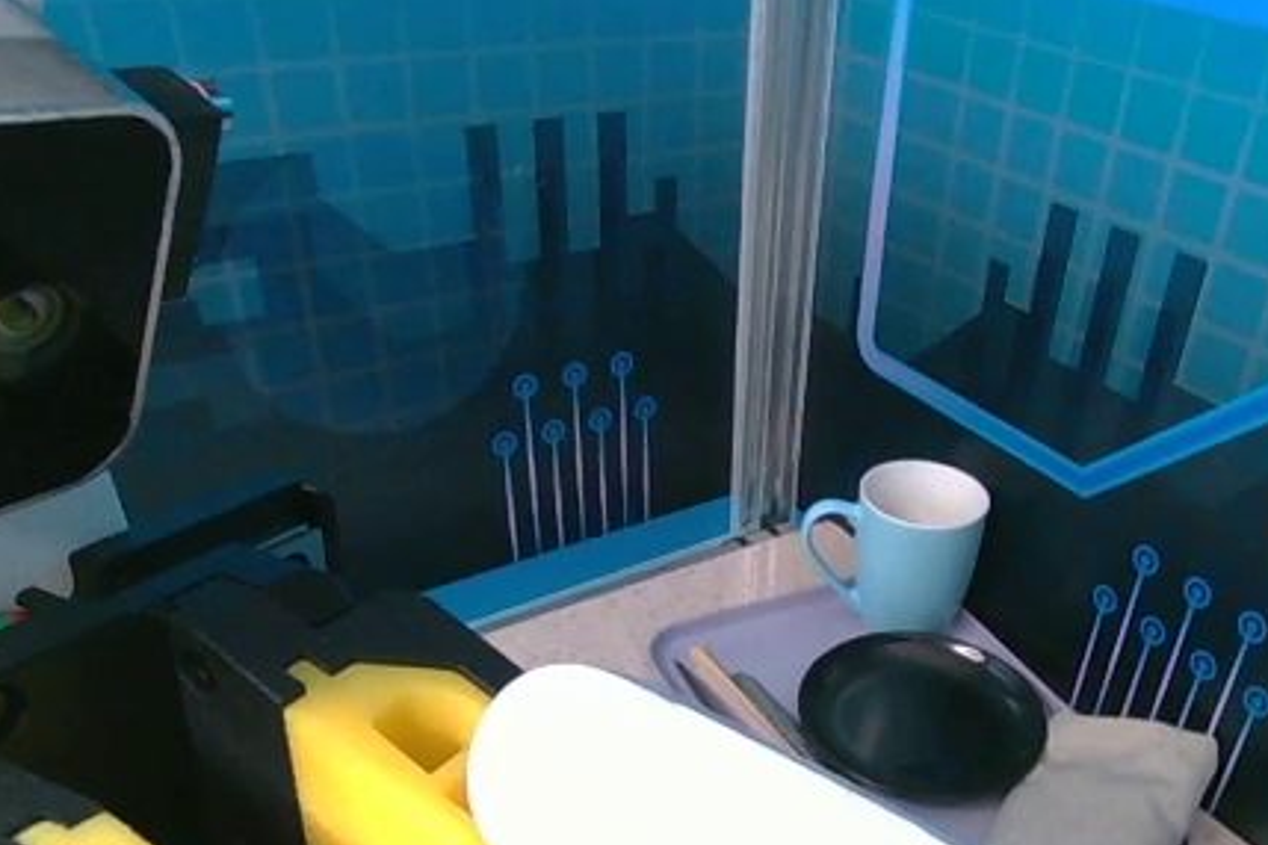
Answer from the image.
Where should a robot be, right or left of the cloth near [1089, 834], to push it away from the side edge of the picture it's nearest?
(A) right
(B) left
A
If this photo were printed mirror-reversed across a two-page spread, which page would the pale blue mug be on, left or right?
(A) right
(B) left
B
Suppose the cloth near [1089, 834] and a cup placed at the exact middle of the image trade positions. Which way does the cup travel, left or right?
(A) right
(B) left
A
